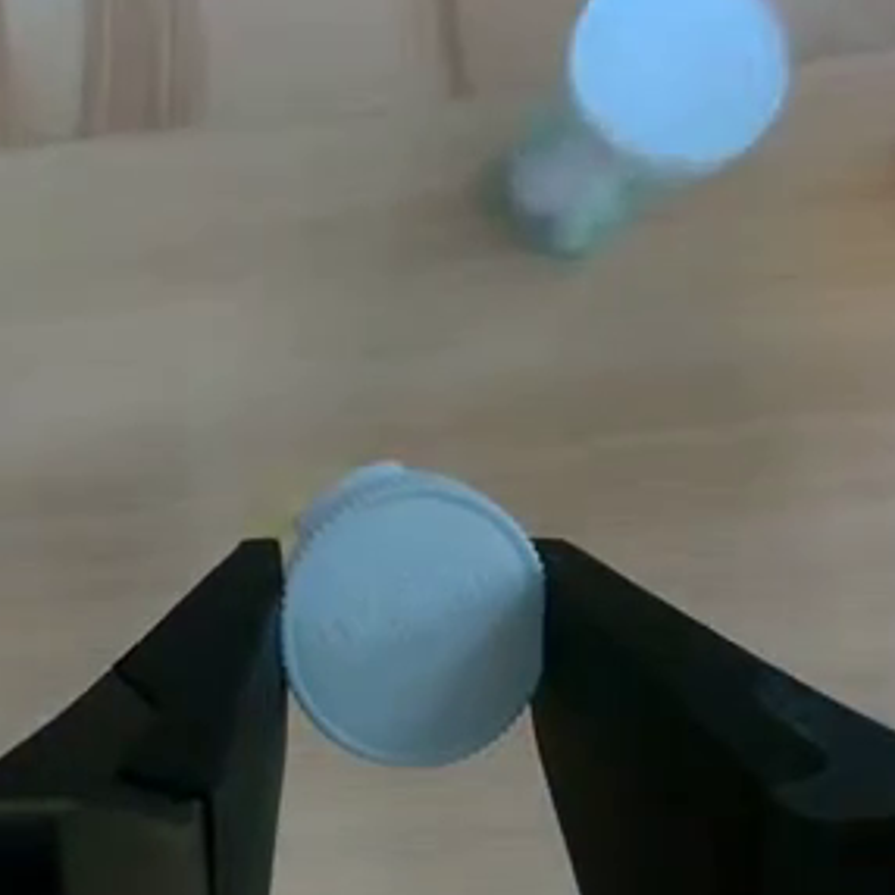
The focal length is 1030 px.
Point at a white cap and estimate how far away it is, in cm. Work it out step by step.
Position in the image: (683, 48)
Endpoints: (570, 47), (787, 78)
Size in the image = √((787 - 570)² + (78 - 47)²) = 219 px
Physical size ≈ 2.6 cm
Distance = focal length · physical size / size in the image = 1030 · 2.6 / 219 = 12.2 cm
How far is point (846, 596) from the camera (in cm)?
18.0
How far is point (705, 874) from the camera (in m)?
0.07
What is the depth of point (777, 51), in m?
0.12
